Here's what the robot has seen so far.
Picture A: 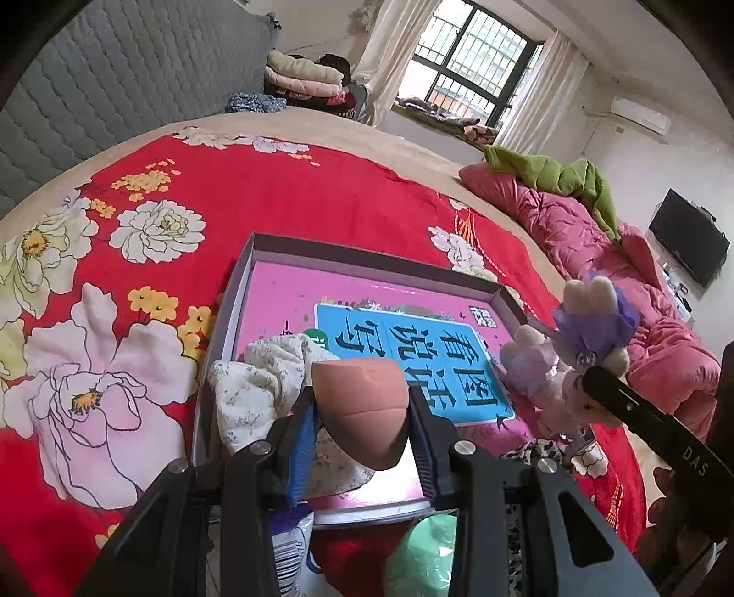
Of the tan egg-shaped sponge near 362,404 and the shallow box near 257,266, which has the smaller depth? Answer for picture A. tan egg-shaped sponge
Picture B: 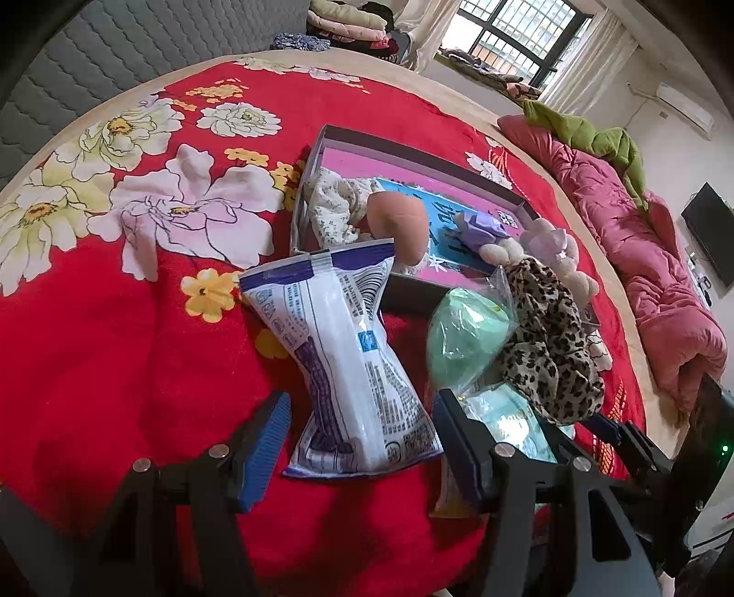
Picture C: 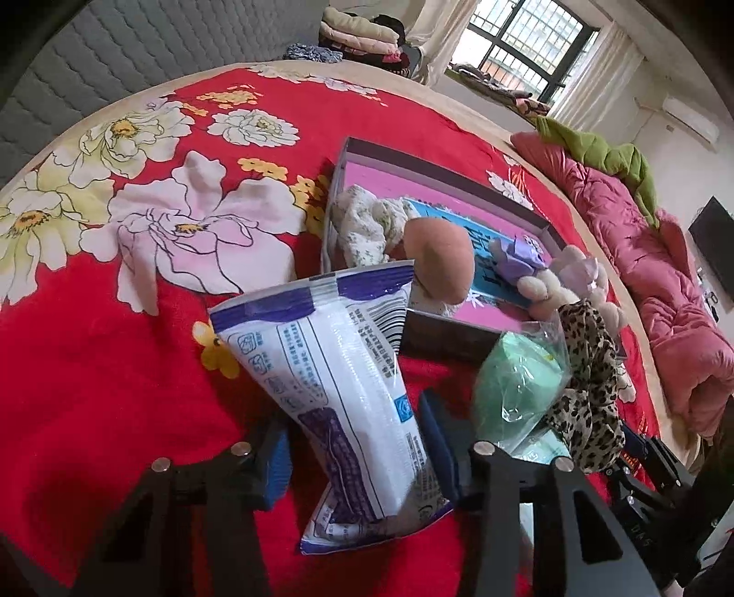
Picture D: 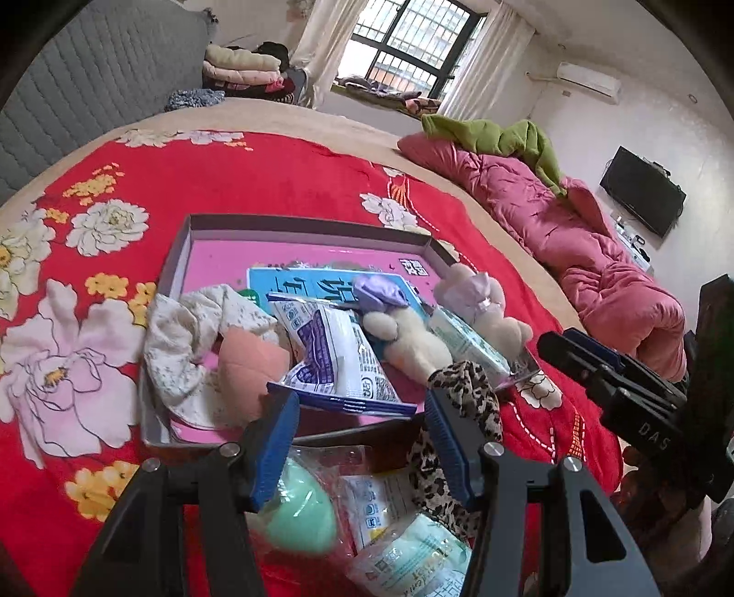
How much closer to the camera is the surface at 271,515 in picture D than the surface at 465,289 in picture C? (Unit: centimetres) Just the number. 6.0
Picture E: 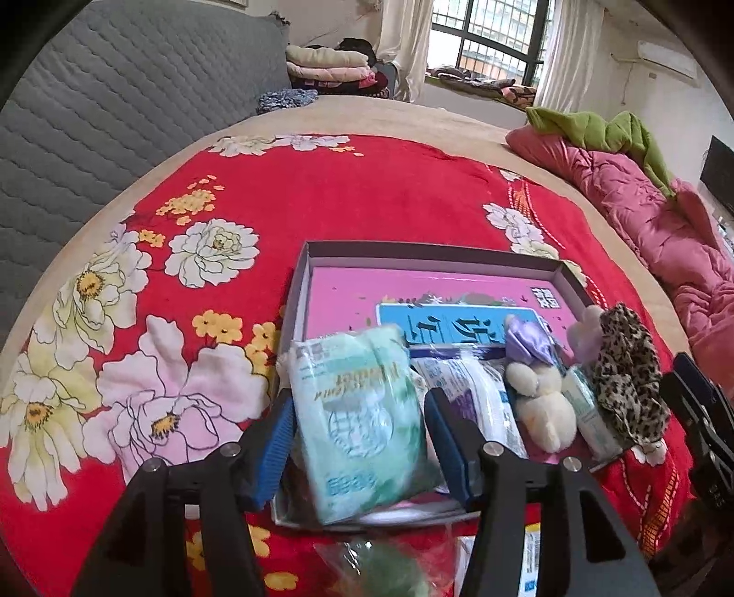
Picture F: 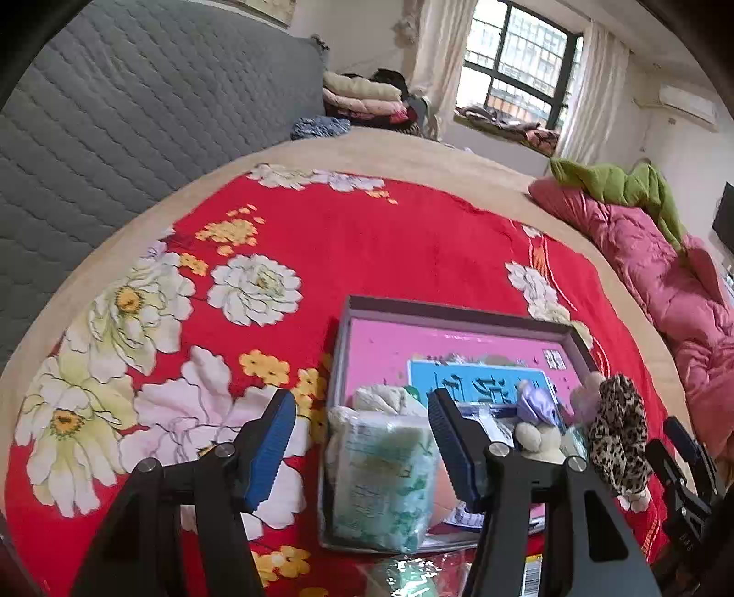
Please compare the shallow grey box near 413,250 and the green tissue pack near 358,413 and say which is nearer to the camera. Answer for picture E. green tissue pack
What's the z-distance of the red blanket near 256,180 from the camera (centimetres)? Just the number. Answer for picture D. 35.9
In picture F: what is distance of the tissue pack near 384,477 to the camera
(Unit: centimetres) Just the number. 12.5
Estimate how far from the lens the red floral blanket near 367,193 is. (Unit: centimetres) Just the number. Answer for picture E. 36.1
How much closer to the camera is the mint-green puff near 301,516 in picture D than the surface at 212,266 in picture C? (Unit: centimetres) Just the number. 3.1
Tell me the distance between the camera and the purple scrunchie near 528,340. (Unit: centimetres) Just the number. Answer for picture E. 16.3
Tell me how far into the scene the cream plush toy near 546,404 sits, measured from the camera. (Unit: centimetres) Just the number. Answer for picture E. 14.2
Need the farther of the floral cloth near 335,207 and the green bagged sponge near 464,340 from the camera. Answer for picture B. floral cloth
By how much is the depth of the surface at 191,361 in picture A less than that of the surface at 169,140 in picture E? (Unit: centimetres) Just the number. 31.2
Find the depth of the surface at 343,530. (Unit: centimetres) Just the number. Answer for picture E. 10.6
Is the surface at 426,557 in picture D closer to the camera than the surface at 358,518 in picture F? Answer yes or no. Yes.
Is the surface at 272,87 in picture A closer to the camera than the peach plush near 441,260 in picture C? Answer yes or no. No.
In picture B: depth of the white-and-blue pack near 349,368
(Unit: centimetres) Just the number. 10.4
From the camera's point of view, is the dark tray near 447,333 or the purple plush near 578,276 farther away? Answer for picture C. purple plush
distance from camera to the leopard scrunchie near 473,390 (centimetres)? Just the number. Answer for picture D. 14.4
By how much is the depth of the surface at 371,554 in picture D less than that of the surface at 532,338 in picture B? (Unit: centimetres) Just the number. 5.1
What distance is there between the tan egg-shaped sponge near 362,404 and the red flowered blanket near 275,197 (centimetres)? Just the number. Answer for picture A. 32.4
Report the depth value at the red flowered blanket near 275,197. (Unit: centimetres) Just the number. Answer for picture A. 33.1
